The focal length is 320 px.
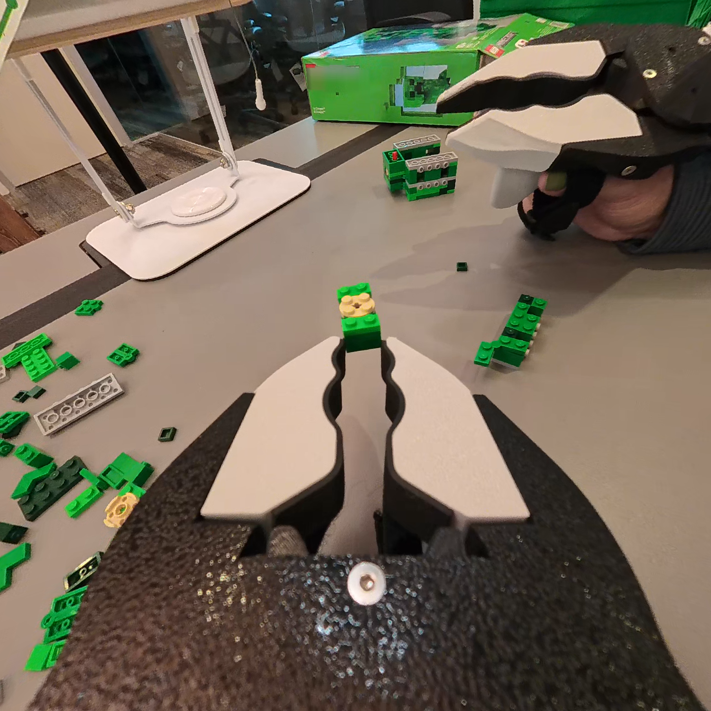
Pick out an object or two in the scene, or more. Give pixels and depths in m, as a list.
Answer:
- green set box [394, 88]: 0.439 m
- tiny dark green tile [461, 266]: 0.250 m
- stepped green sub-build [511, 337]: 0.185 m
- small green brick assembly [358, 319]: 0.136 m

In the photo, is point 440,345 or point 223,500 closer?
point 223,500

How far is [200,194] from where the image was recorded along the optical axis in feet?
1.25

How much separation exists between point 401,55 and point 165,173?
2645mm

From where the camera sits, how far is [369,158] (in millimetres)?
414

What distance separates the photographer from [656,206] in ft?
0.68

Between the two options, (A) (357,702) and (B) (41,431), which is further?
(B) (41,431)

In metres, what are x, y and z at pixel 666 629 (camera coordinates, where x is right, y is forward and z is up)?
(0.114, 0.110, -0.101)

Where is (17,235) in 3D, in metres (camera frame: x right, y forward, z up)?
(-1.796, 1.752, 0.637)

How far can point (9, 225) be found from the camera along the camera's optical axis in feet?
5.64

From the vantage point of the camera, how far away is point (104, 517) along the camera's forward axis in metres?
0.17

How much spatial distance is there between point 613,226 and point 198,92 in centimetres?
396.1

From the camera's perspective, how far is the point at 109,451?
19.1 cm

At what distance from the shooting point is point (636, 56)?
166 millimetres

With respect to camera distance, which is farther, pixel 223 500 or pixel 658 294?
pixel 658 294

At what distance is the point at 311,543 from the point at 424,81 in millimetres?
530

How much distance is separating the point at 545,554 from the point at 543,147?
7.22 inches

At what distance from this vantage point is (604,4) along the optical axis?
0.43 m
